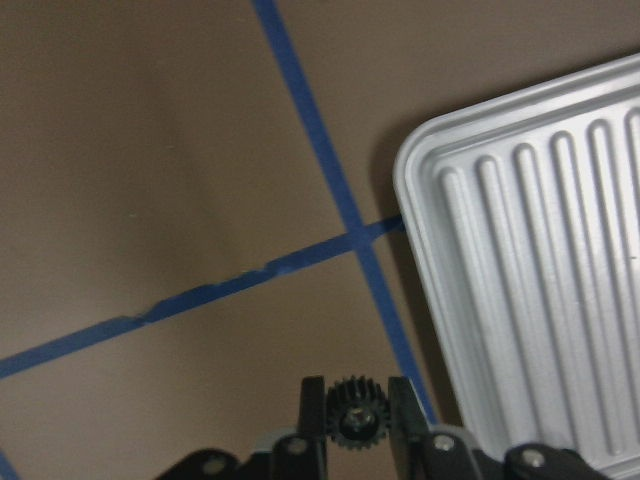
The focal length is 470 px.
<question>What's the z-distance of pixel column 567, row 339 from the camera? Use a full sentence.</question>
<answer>Looking through the camera, pixel column 567, row 339 is about 26 centimeters away.</answer>
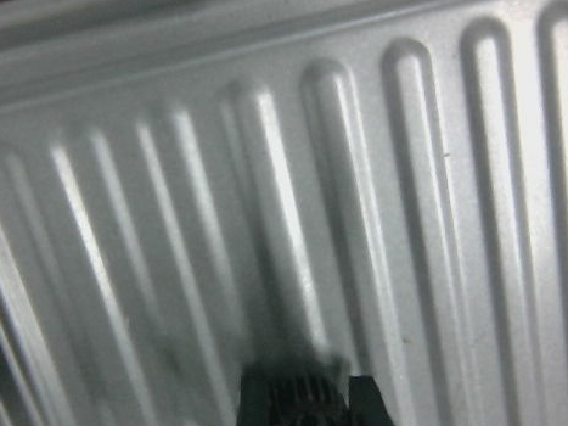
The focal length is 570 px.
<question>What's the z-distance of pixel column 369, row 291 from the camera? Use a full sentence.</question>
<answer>Looking through the camera, pixel column 369, row 291 is about 15 centimeters away.</answer>
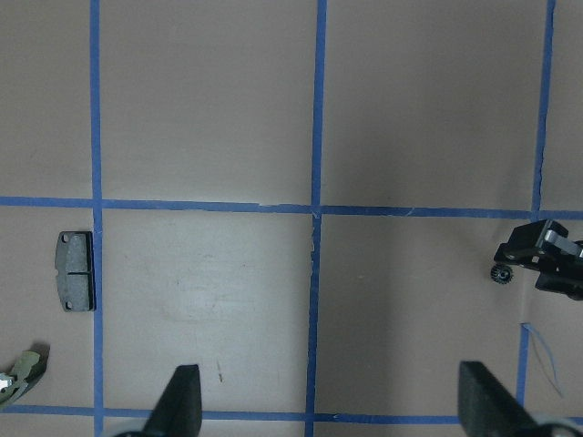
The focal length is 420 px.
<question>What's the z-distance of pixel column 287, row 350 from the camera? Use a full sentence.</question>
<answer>Looking through the camera, pixel column 287, row 350 is about 48 centimeters away.</answer>
